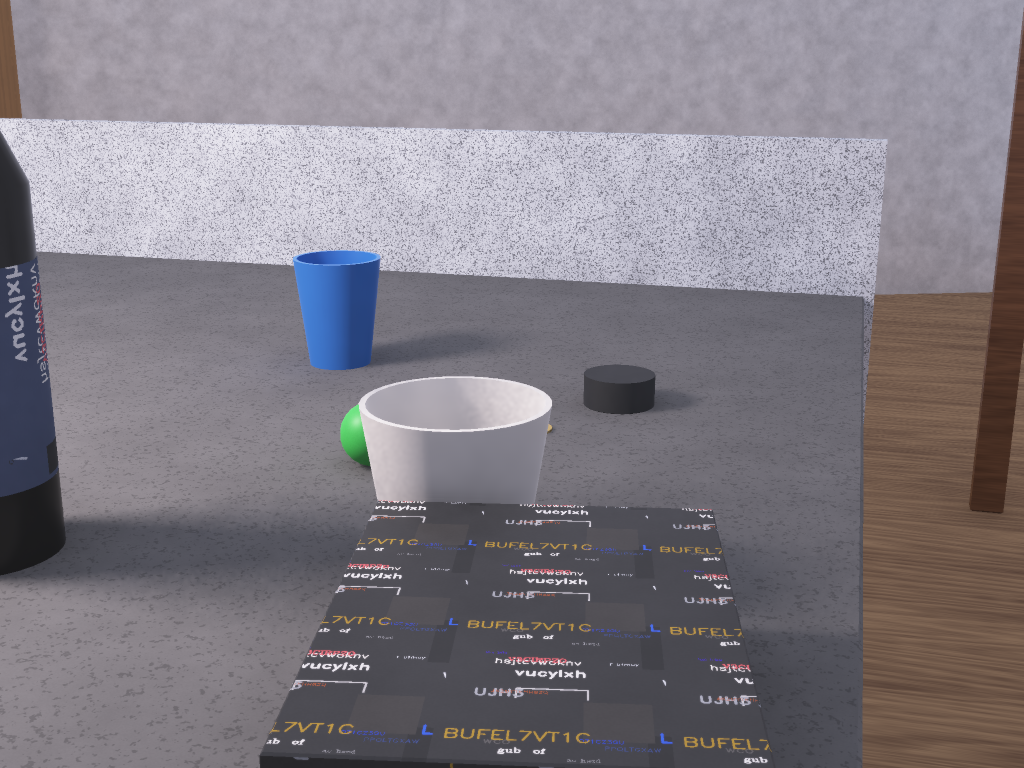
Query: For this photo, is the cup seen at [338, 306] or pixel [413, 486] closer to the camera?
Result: Pixel [413, 486] is closer to the camera.
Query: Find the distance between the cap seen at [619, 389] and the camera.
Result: Roughly 0.86 meters from the viewpoint.
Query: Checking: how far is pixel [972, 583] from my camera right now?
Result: I'd estimate 2.09 meters.
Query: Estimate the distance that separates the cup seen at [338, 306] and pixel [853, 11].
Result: Looks like 3.59 meters.
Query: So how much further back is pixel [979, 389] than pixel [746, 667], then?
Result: Depth difference is 2.81 meters.
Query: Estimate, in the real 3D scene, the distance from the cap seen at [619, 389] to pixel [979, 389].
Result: ~2.62 meters
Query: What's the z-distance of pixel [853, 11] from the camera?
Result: Roughly 4.11 meters from the viewpoint.
